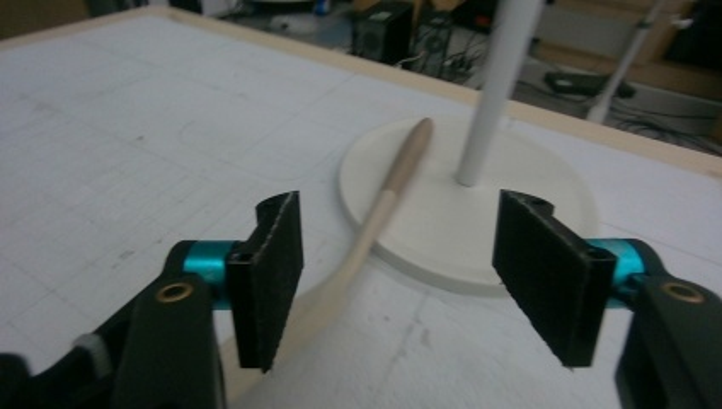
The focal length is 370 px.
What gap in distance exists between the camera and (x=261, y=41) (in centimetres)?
54.0

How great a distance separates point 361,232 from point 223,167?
0.141 meters

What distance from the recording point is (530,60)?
219.3 cm

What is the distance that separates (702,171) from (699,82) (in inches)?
78.24

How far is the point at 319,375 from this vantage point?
0.619ft

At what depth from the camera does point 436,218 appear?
0.856ft

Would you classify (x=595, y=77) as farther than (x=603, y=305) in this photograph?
Yes

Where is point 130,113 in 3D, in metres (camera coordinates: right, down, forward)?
(-0.231, -0.093, 0.369)

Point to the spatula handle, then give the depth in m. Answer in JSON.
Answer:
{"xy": [375, 224], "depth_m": 0.251}

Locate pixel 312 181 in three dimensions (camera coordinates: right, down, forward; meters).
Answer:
(-0.039, -0.020, 0.303)

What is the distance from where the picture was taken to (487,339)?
0.207 meters

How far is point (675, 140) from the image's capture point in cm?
155.3

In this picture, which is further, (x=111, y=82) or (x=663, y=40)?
(x=663, y=40)

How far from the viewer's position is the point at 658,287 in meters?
0.063

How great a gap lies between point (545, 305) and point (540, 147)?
0.291m

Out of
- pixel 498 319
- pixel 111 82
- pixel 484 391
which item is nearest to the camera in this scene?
pixel 484 391

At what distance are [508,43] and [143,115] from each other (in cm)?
33.9

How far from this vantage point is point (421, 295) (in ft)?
0.744
